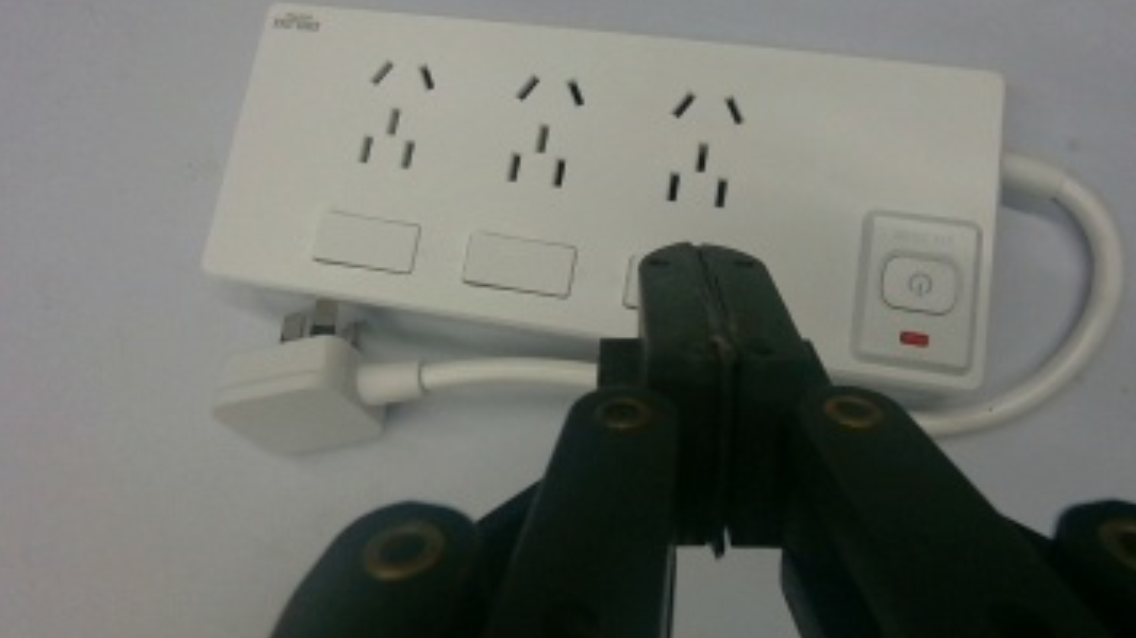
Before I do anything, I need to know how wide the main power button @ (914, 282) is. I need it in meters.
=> 0.018 meters
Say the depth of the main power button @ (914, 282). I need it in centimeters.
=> Roughly 17.1 centimeters.
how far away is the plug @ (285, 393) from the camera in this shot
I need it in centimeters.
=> The plug @ (285, 393) sits about 17.4 centimeters away.
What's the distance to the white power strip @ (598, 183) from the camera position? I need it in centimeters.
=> Maybe 18.7 centimeters.
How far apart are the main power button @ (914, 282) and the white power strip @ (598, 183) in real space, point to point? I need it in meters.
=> Looks like 0.085 meters.
